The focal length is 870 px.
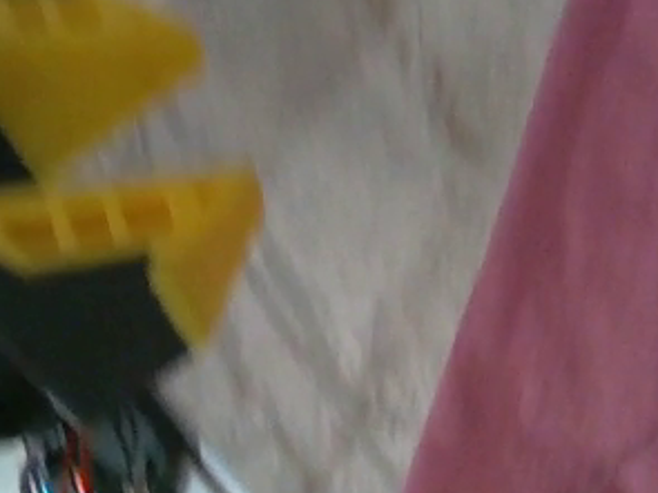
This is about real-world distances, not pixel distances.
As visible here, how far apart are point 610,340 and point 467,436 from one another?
0.057 metres

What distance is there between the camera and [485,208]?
0.794ft

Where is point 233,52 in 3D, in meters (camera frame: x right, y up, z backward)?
(-0.035, 0.070, -0.323)

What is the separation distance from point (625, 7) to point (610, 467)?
11.2 centimetres

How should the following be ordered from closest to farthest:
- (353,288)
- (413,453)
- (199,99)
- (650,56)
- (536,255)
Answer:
(650,56) < (536,255) < (413,453) < (353,288) < (199,99)

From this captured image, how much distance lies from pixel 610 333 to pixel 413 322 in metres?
0.068

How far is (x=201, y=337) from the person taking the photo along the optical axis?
193 millimetres

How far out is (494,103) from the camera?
237 millimetres

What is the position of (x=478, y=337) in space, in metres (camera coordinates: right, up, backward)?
(0.042, -0.026, -0.245)

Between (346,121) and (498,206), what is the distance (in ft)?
0.213

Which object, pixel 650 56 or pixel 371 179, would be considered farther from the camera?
pixel 371 179

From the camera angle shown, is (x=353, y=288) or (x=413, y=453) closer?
(x=413, y=453)

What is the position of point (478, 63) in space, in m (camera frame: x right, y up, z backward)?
(0.041, 0.050, -0.240)

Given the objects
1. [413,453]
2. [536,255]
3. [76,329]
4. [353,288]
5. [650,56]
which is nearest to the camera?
[76,329]

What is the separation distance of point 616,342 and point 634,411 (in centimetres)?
1.8

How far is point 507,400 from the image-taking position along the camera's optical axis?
0.238m

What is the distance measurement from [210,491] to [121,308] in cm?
20.5

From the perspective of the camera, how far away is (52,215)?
0.576ft

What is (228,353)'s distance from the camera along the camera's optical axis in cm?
34.2

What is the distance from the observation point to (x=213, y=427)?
13.95 inches

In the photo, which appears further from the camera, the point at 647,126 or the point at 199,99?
the point at 199,99

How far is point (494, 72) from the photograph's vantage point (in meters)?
0.236

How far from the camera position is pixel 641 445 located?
20.9cm
